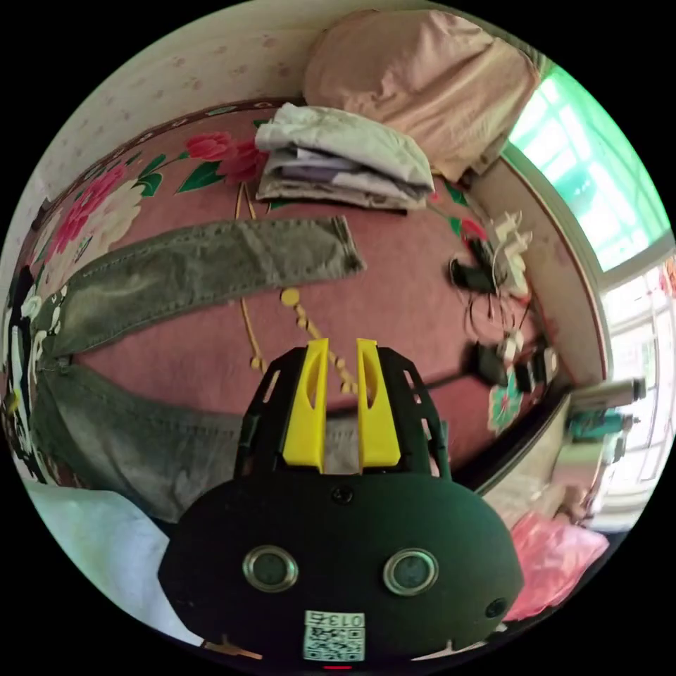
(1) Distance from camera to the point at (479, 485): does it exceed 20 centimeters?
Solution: yes
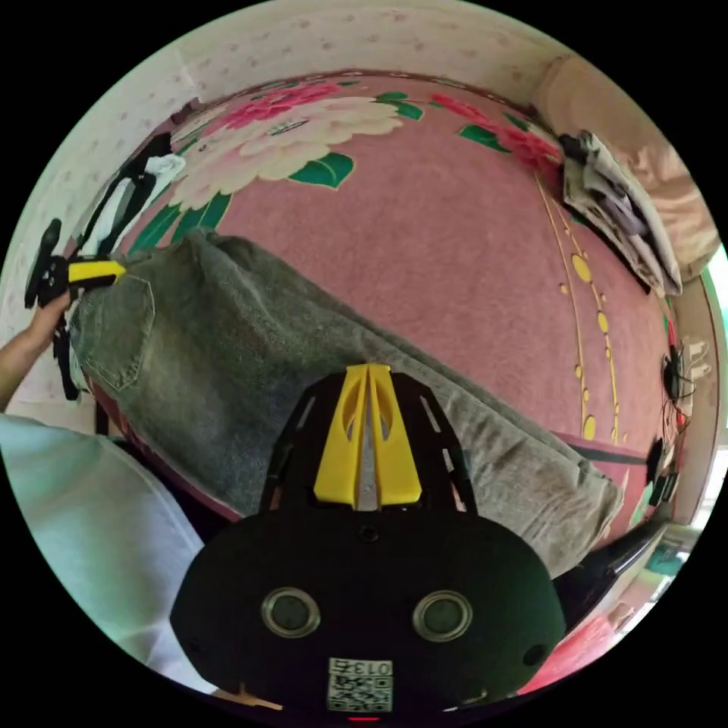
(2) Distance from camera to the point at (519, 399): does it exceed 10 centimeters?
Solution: yes
